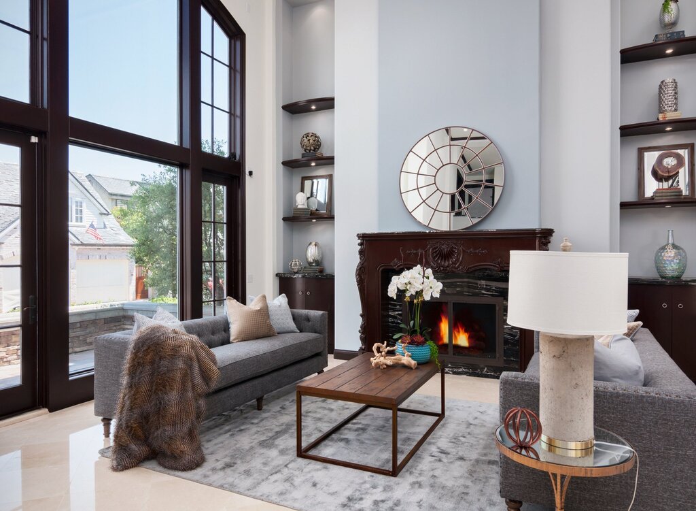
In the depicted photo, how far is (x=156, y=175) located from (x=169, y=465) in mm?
2980

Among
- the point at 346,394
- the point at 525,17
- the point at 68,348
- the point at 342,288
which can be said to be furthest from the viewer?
the point at 342,288

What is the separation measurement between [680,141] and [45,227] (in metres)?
5.55

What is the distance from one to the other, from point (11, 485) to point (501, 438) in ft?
8.00

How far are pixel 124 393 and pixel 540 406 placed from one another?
219 cm

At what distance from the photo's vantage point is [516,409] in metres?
1.75

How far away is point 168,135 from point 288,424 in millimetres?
3109

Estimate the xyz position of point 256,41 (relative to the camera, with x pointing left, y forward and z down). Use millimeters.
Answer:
(1117, 5953, -2607)

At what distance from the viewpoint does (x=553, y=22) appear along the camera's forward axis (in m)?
4.67

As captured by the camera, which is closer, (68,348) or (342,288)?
(68,348)

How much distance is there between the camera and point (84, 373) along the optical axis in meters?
3.99

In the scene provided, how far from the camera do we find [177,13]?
498 centimetres

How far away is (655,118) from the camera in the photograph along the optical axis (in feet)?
15.3

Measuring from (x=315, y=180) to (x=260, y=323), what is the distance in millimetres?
2608

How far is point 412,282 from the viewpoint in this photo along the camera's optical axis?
11.2 ft

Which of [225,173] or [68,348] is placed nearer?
[68,348]

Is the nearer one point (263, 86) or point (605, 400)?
point (605, 400)

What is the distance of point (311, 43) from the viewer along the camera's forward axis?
6.37 meters

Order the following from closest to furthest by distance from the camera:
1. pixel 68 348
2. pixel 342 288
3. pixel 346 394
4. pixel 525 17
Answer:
pixel 346 394
pixel 68 348
pixel 525 17
pixel 342 288

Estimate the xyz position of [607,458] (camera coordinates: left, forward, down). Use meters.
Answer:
(-0.89, 1.66, 0.69)

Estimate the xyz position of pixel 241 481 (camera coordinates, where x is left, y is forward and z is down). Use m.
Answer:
(0.55, 2.54, 1.17)

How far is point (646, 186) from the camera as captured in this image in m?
4.64

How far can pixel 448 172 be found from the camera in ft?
16.1
